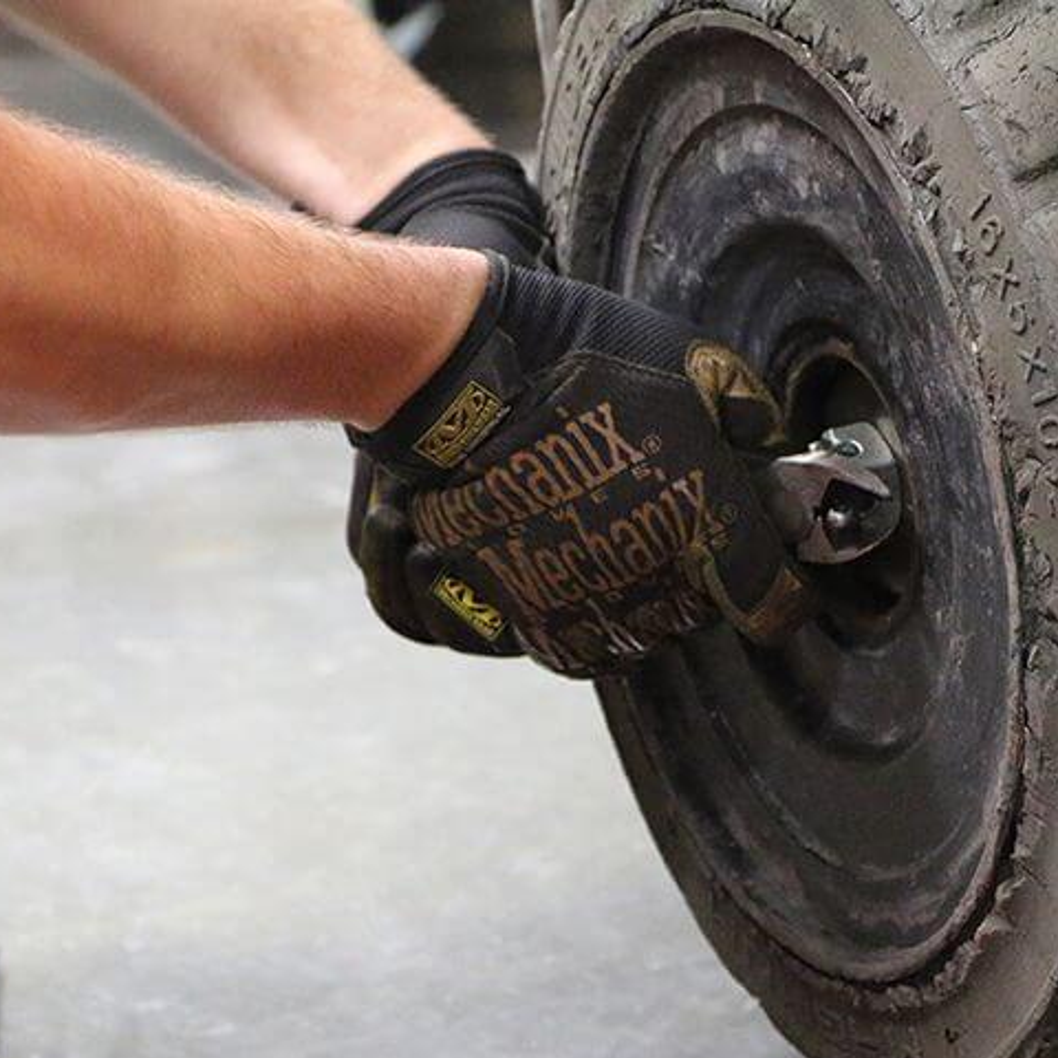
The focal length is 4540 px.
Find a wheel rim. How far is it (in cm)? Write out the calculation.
Pixel: (909, 624)
Edge pixels: (724, 16), (902, 975)
Span in the image = sqrt((902 - 724)^2 + (975 - 16)^2) = 975 px
Actual span: about 32.0 cm
Distance = focal length * actual span / span in the image = 4540 * 32.0 / 975 = 149.0 cm
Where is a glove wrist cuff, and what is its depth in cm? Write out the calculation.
Pixel: (452, 397)
Edge pixels: (400, 477), (508, 267)
Span in the image = sqrt((508 - 400)^2 + (477 - 267)^2) = 236 px
Actual span: about 7.5 cm
Distance = focal length * actual span / span in the image = 4540 * 7.5 / 236 = 144.3 cm
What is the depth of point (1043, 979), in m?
1.372
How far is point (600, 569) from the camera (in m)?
1.478
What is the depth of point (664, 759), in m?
1.606
